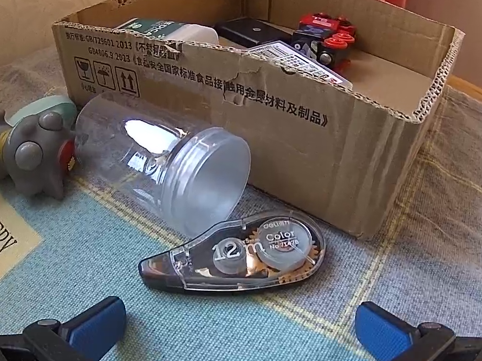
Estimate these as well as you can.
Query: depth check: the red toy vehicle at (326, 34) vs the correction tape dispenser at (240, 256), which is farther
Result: The red toy vehicle.
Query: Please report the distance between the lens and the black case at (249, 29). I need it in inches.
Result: 12.6 in.
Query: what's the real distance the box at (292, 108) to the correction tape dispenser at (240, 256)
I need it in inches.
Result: 2.7 in.
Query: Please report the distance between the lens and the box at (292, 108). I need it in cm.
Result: 14.7 cm.
